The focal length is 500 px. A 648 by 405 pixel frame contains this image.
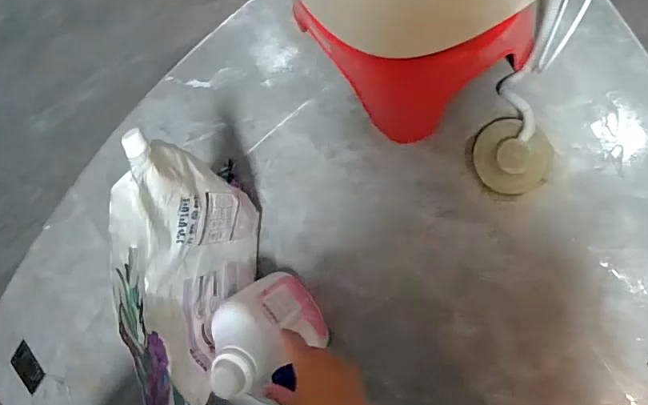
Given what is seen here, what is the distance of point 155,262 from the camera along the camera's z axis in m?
0.522

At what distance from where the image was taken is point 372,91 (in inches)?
25.48

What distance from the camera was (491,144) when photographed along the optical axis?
734 mm

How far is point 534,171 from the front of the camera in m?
0.731

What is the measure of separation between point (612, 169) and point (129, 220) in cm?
71.4

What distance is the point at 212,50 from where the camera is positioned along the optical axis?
0.838 m

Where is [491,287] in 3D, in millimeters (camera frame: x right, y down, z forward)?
(274, 140, 768)

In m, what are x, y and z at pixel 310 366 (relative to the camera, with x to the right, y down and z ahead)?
(-0.019, 0.162, 0.486)

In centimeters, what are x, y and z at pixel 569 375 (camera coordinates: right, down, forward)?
(42.0, 30.4, 74.5)

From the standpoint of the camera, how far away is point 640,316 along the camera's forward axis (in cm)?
71.0

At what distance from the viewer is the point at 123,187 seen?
1.517 ft

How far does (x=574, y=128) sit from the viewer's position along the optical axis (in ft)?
2.376

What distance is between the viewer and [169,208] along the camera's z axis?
535 mm
